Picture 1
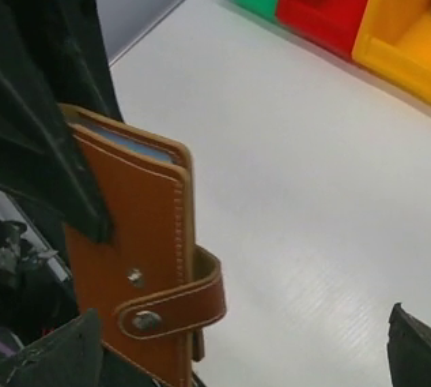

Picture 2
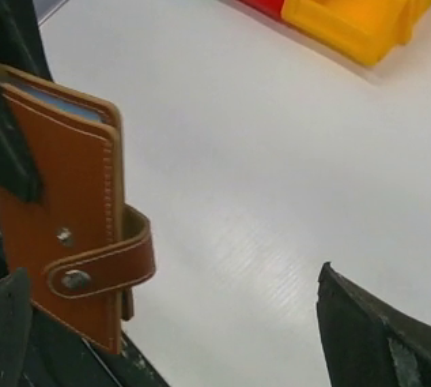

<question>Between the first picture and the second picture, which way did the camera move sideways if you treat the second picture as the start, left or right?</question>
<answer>Left.</answer>
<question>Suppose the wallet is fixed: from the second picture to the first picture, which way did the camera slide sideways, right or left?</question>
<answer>Left.</answer>
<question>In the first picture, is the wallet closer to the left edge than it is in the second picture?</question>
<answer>No.</answer>
